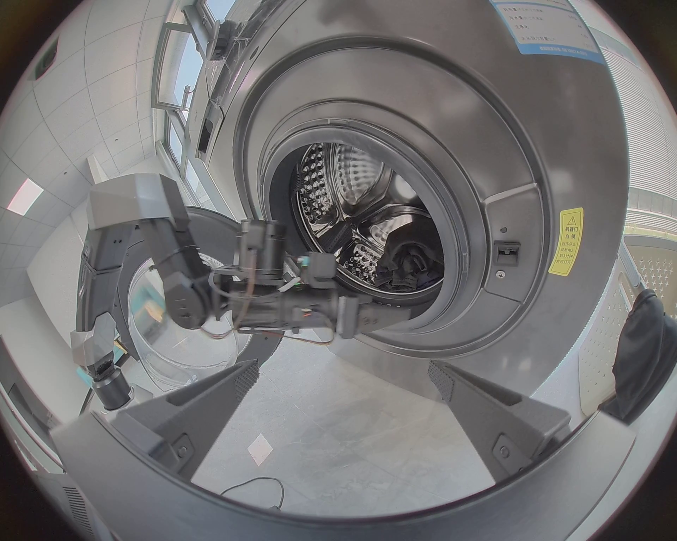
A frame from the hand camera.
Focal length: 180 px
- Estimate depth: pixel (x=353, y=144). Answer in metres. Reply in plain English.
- Depth: 0.136 m.
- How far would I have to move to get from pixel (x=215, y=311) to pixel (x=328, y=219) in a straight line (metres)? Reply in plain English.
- Best guess: 0.469 m.
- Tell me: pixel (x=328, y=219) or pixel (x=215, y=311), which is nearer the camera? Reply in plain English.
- Should be pixel (x=215, y=311).
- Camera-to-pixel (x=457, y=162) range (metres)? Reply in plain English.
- Roughly 0.104 m from the viewpoint.
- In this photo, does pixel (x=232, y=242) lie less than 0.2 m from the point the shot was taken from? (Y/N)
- N
